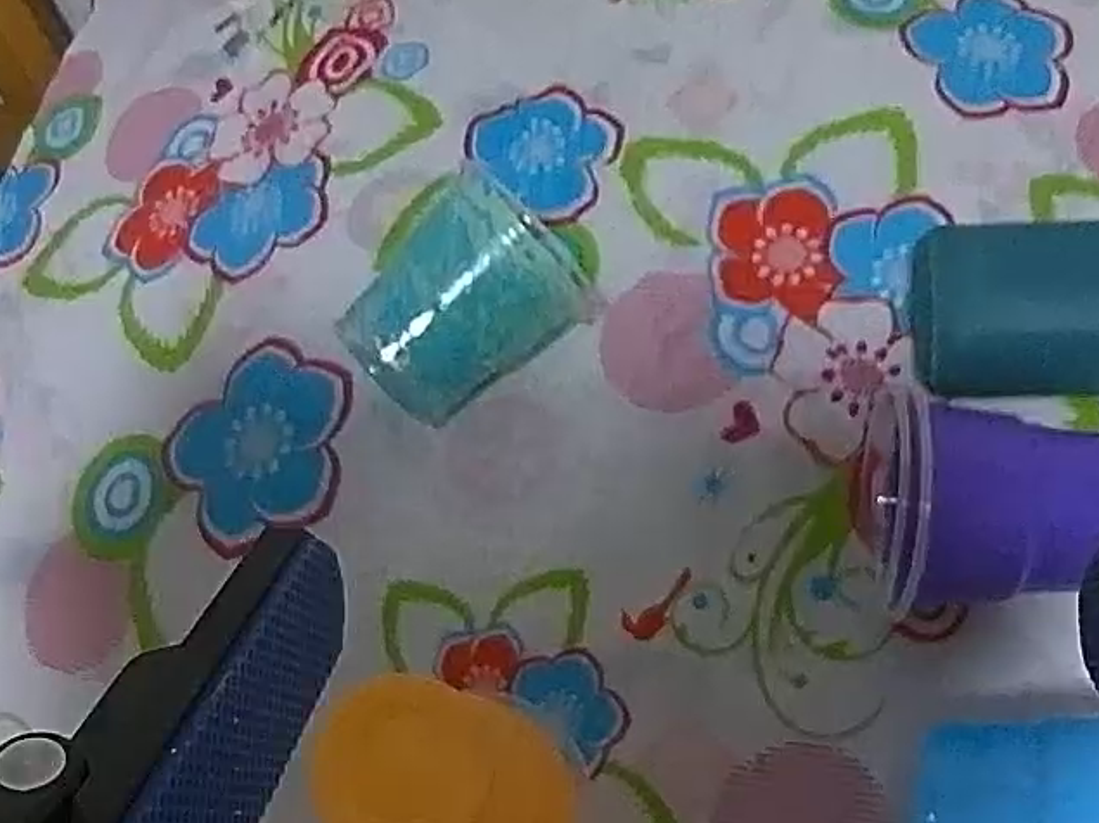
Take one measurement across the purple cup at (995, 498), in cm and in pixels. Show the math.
Physical size ≈ 5.8 cm
Endpoints: (971, 603), (1015, 418)
Size in pixels = sqrt((1015 - 971)^2 + (603 - 418)^2) = 190 px
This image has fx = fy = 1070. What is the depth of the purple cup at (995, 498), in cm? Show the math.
Depth = focal length * physical size / size in pixels = 1070 * 5.8 / 190 = 32.7 cm
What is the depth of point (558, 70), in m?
0.514
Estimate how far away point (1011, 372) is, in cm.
36.1
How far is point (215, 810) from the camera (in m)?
0.080
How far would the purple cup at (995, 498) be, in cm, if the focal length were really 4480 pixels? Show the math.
Depth = focal length * physical size / size in pixels = 4480 * 5.8 / 190 = 136.8 cm
